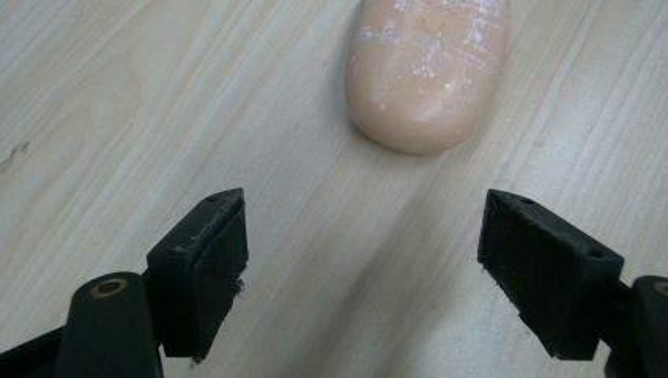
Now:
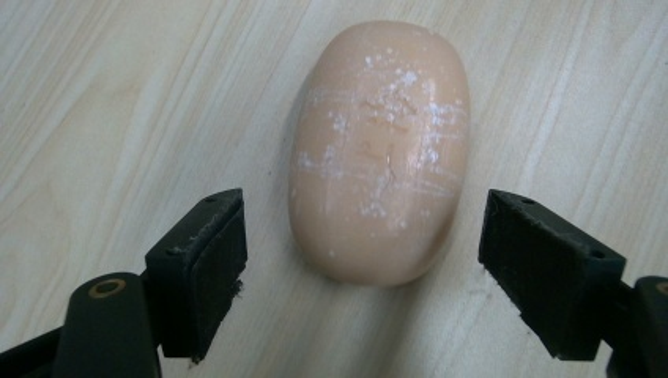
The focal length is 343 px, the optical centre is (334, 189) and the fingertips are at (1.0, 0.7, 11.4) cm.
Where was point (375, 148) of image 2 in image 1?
[429, 24]
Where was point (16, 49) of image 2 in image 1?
out of view
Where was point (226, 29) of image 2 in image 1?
out of view
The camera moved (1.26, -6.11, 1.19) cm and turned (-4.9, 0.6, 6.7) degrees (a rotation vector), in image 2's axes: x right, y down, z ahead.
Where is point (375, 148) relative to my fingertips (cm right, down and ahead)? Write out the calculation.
Same point in image 1: (429, 24)
Lens distortion: small
Corrected for the turn = (429, 24) rotated by (4.9, -0.6, -6.7) degrees = (407, -24)
Parallax in y = -24 - 148 = -172 px
Pixels from centre = -24 - 189 = -213 px
Depth = (focal length * move down - pixels from centre * move ahead) / parallax = (343 * (-6.11) - (-213) * 1.19) / (-172) = (-2095.73 - (-253.47)) / (-172) = -1842.26 / (-172) = 10.7 cm
Right of the camera = (x - centre x) * depth / focal length = (375 - 334) * 10.7 / 343 = 1.3 cm
Down from the camera = (y - centre y) * depth / focal length = (148 - 189) * 10.7 / 343 = -1.3 cm
Offset = (right, down, depth) - fingertips = (1.3, -1.3, 10.7) - (1.0, 0.7, 11.4) = (0.3, -2.0, -0.7) cm
Between the fingers? no
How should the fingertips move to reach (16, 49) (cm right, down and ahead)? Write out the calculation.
Same point in image 1: out of view, so can't triangulate
Depth by eye: about 14.6 cm
Right of the camera = (x - centre x) * depth / focal length = (16 - 334) * 14.6 / 343 = -13.5 cm
Down from the camera = (y - centre y) * depth / focal length = (49 - 189) * 14.6 / 343 = -6.0 cm
Offset = (right, down, depth) - fingertips = (-13.5, -6.0, 14.6) - (1.0, 0.7, 11.4) = (-14.5, -6.7, 3.2) cm
Between the fingers? no
